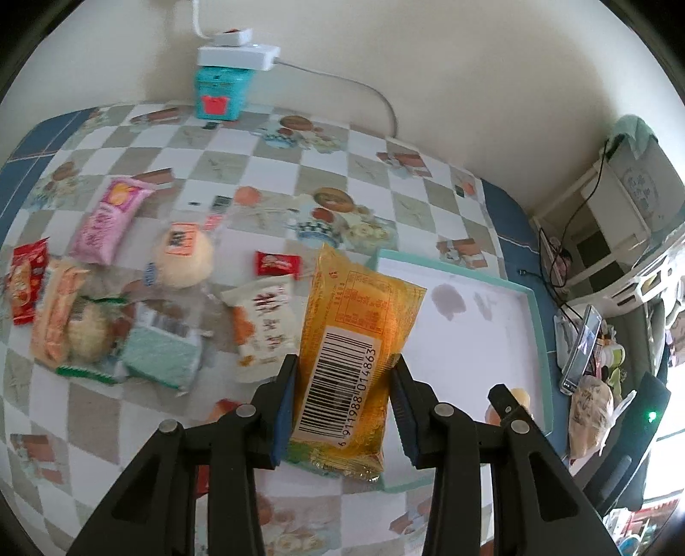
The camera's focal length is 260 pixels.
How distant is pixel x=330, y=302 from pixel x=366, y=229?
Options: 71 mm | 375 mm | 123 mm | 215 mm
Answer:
215 mm
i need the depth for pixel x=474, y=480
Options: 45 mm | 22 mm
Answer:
45 mm
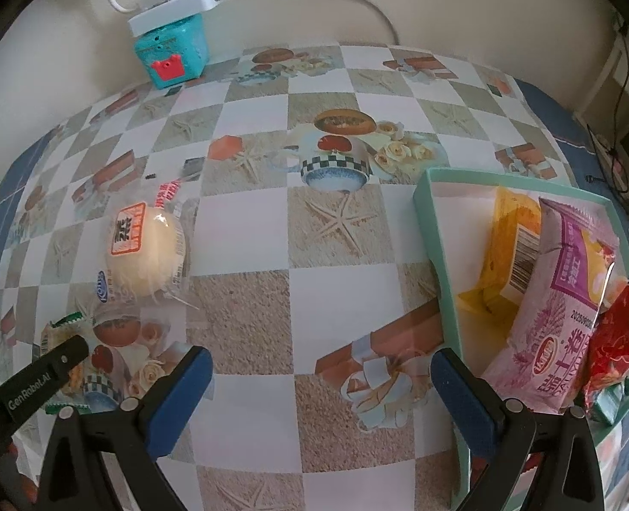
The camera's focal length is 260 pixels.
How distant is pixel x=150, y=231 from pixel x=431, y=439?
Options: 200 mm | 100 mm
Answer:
200 mm
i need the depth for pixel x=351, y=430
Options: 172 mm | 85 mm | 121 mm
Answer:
121 mm
